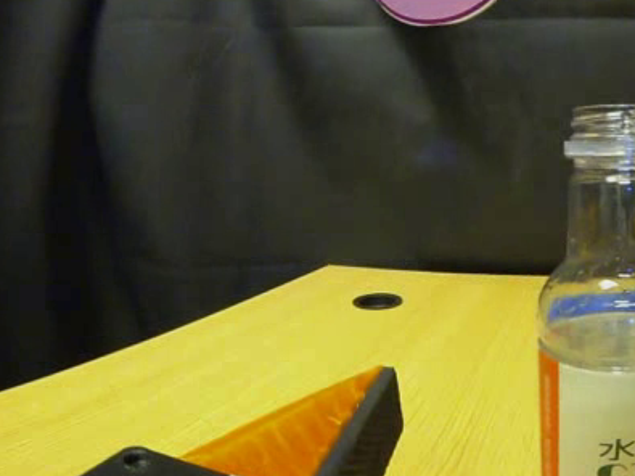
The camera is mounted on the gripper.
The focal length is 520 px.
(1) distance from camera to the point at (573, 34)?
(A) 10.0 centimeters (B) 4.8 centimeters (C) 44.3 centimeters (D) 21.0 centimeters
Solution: C
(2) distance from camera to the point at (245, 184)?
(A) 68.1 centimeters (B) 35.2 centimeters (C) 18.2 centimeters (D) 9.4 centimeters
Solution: A
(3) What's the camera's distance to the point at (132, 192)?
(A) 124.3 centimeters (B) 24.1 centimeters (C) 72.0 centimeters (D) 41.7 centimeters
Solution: C
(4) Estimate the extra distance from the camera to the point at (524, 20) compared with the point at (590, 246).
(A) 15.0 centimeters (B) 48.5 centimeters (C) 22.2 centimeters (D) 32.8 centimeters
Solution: D
